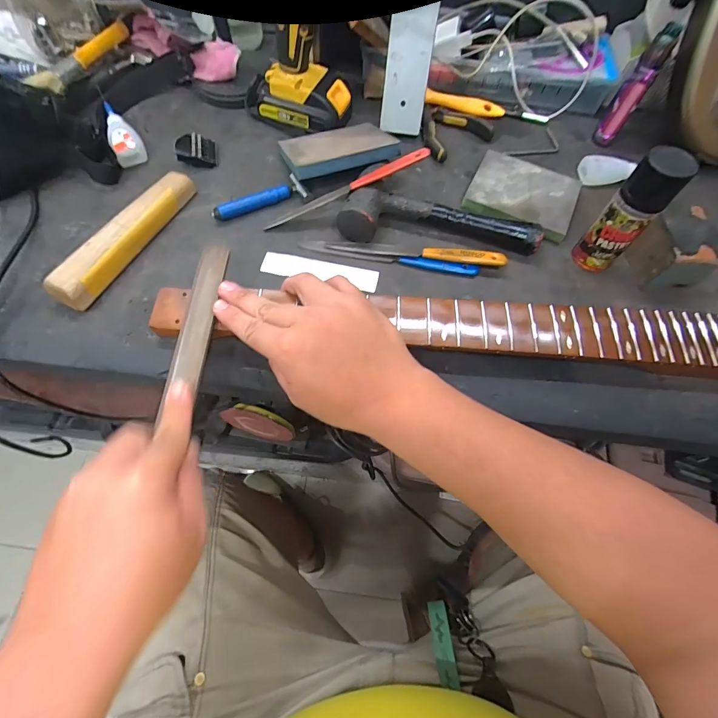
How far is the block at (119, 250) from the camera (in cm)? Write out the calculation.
Endpoints: (185, 175), (58, 301)
True size ≈ 17.9 cm
Size in the image = √((185 − 58)² + (301 − 175)²) = 179 px
Focal length ≈ 370 px
Depth = focal length × true size / size in the image = 370 × 17.9 / 179 = 37.0 cm
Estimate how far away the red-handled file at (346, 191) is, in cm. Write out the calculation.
Endpoints: (265, 228), (430, 149)
True size ≈ 19.1 cm
Size in the image = √((430 − 265)² + (228 − 149)²) = 183 px
Depth = focal length × true size / size in the image = 370 × 19.1 / 183 = 38.6 cm
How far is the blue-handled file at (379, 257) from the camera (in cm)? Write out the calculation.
Endpoints: (303, 244), (479, 272)
True size ≈ 18.6 cm
Size in the image = √((479 − 303)² + (272 − 244)²) = 178 px
Depth = focal length × true size / size in the image = 370 × 18.6 / 178 = 38.7 cm
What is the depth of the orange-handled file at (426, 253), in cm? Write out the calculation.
Endpoints: (324, 245), (507, 260)
True size ≈ 19.1 cm
Size in the image = √((507 − 324)² + (260 − 245)²) = 184 px
Depth = focal length × true size / size in the image = 370 × 19.1 / 184 = 38.4 cm
